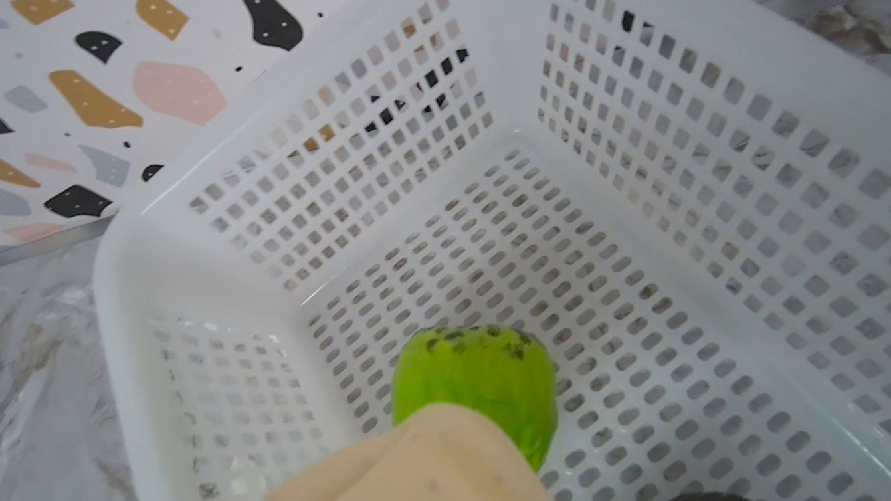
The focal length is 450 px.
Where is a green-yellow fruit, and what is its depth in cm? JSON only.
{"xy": [486, 370], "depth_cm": 16.8}
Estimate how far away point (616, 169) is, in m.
0.229
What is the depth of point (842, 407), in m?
0.182
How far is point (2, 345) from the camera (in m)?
0.375
